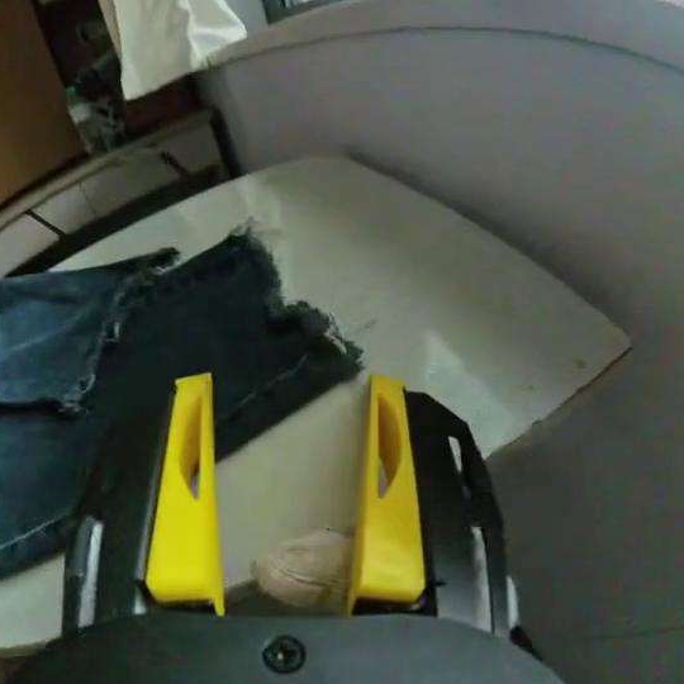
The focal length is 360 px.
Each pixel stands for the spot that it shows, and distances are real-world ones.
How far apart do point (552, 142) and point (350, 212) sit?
186mm

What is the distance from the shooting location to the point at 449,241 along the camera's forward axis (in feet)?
0.912

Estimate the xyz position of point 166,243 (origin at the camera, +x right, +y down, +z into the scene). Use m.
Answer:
(-0.179, -0.106, 0.335)

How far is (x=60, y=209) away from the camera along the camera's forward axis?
0.812 m

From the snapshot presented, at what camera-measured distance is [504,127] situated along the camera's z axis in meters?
0.261

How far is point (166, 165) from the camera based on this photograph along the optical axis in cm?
92.1

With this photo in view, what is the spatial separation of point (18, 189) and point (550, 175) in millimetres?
1395

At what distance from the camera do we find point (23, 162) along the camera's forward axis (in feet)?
2.557

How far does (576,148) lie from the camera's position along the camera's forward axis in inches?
8.49

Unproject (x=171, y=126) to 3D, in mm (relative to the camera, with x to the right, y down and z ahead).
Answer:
(-478, -658, 881)

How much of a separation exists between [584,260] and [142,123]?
129.2 cm

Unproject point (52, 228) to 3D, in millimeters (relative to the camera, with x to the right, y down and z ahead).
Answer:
(-859, -375, 830)

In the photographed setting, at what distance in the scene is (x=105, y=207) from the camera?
892 mm

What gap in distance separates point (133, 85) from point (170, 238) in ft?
2.177

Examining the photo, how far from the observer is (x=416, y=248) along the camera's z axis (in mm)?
271

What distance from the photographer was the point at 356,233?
0.967 feet
